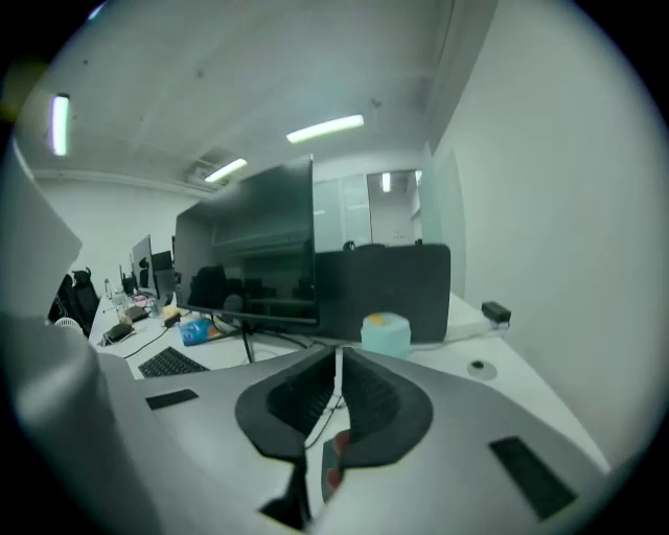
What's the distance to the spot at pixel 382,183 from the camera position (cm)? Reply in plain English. 333 cm.
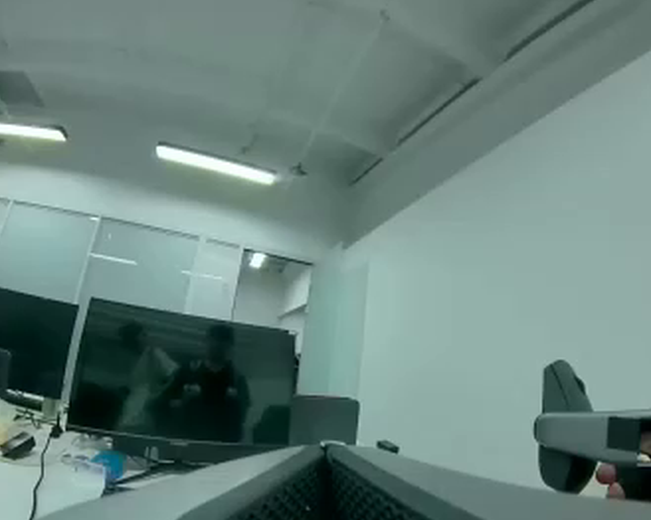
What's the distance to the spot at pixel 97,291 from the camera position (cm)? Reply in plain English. 319 cm.
